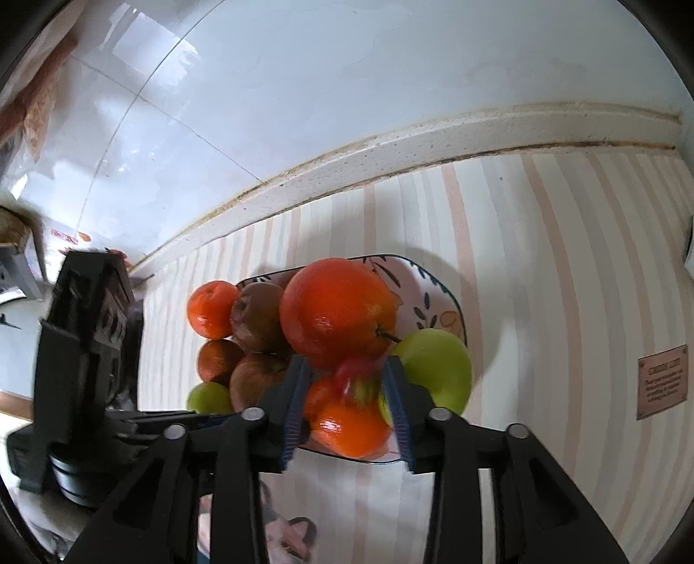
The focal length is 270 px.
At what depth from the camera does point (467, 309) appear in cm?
19.0

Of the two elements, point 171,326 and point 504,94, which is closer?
point 504,94

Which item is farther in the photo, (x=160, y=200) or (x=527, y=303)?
(x=160, y=200)

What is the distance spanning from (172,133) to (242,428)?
28.1 cm

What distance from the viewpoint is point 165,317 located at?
43.3 centimetres

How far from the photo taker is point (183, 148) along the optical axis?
0.219 meters

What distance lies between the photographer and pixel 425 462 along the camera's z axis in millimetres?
63

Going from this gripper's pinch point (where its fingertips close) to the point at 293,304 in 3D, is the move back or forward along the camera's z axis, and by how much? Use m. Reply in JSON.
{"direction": "forward", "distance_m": 0.037}

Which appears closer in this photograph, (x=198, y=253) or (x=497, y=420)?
(x=497, y=420)

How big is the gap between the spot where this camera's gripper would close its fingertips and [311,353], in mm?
40

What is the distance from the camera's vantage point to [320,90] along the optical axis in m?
0.174

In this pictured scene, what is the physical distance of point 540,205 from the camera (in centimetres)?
17.5

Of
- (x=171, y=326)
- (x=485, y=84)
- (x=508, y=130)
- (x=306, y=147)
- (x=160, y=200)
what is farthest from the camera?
(x=171, y=326)

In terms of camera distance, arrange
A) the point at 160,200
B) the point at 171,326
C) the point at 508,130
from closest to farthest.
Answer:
the point at 508,130, the point at 160,200, the point at 171,326

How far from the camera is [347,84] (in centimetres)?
16.9

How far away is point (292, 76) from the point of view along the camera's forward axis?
0.159 m

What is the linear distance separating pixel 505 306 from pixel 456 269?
1.97 inches

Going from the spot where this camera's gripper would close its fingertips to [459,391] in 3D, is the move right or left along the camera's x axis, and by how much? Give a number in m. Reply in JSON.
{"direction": "right", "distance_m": 0.056}

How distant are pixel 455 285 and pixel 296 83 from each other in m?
0.210

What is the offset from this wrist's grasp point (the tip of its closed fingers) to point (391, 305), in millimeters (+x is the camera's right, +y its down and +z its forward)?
(29, -30, 39)

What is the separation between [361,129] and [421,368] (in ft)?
0.707

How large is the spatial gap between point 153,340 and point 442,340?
547 mm

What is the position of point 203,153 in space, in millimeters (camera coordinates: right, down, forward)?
(-153, -154, 234)

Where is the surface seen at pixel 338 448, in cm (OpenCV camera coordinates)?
(-0.4, 9.6, 14.8)

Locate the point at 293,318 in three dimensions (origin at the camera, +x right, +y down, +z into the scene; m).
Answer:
(-0.032, 0.014, 0.166)

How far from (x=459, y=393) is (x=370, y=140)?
229 millimetres

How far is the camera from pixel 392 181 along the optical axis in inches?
10.03
